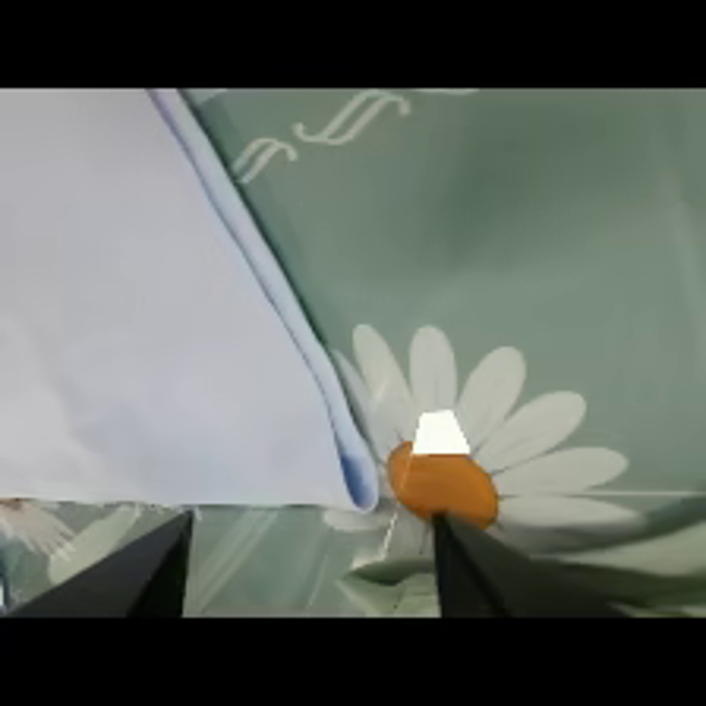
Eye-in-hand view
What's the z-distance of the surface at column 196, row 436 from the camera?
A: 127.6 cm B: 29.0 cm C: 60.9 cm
B: 29.0 cm

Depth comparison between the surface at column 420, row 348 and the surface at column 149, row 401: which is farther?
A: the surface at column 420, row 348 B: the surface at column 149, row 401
B: the surface at column 149, row 401

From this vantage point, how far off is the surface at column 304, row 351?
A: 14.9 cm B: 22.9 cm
B: 22.9 cm

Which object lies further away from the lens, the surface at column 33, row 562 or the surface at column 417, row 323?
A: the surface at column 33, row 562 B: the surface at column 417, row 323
A: the surface at column 33, row 562

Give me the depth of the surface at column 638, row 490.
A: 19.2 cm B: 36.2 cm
A: 19.2 cm

